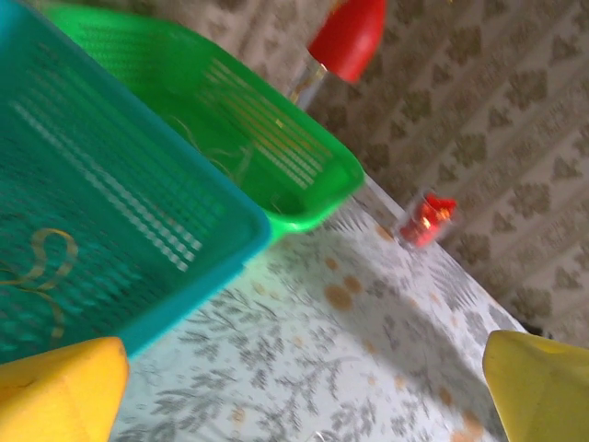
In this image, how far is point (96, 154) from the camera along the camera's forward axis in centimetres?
34.0

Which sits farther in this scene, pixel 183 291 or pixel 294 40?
pixel 294 40

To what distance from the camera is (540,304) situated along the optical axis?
0.66 m

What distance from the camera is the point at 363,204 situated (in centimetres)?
65.1

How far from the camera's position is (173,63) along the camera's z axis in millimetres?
549

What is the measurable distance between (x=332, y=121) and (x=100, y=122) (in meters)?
0.62

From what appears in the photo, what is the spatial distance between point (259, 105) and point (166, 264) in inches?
12.31

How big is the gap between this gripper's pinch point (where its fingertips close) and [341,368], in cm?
29.2

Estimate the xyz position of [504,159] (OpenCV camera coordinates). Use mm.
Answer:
(382, -114, 656)

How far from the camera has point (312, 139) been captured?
0.53 m

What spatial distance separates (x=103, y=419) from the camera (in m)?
0.09

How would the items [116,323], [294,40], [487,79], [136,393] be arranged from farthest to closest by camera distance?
[294,40]
[487,79]
[116,323]
[136,393]

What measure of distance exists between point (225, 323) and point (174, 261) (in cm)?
7.3

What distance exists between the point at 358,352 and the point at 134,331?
27.3cm

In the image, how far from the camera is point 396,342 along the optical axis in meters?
0.43

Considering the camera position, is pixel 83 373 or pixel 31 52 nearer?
pixel 83 373

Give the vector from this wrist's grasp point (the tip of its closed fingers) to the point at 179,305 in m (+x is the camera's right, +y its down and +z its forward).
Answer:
(-0.066, 0.011, 0.102)

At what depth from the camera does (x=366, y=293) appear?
469 millimetres

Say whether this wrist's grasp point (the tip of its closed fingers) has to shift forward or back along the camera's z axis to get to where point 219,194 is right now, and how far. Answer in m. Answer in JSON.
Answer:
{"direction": "forward", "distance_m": 0.202}

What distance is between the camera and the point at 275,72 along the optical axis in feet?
2.65

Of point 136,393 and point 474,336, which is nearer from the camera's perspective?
point 136,393

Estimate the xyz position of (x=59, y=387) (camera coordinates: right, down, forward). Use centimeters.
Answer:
(-4.7, 3.3, 7.0)

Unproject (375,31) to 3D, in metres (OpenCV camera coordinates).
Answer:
(0.103, -0.248, 0.466)

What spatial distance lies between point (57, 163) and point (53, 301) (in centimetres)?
15.7

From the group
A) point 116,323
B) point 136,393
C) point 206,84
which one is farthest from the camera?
point 206,84

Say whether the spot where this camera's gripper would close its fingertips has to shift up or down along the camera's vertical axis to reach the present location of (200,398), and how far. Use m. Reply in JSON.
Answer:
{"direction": "down", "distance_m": 0.100}

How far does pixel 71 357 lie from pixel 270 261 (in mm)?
341
